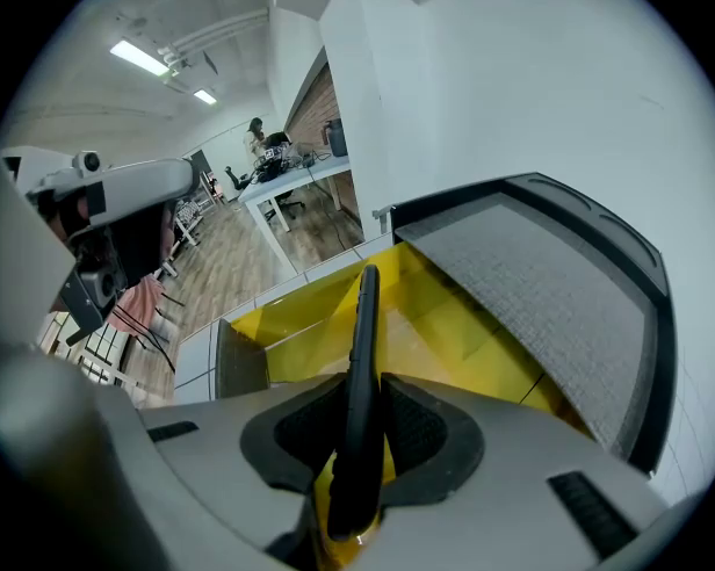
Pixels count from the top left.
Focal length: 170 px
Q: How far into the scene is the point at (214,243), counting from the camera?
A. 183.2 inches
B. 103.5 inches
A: B. 103.5 inches
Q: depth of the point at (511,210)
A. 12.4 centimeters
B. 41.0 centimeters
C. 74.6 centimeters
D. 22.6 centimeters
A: A. 12.4 centimeters
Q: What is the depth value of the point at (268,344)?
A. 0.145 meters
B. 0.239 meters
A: A. 0.145 meters
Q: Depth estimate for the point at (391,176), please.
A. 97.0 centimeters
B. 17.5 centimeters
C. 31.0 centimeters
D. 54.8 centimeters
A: D. 54.8 centimeters
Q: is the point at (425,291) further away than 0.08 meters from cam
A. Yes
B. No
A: A. Yes
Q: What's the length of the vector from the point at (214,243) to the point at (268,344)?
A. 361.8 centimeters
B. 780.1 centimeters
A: A. 361.8 centimeters
